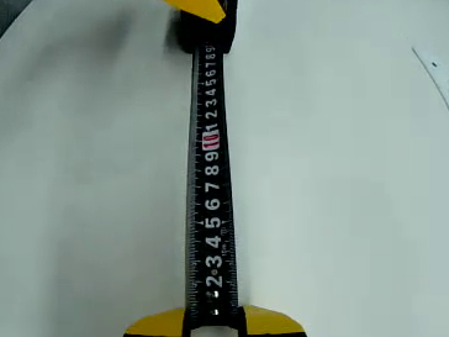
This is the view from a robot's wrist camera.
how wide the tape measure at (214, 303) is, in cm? 2.3 centimetres or so.
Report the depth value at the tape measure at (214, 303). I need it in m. 0.110 metres from the camera.
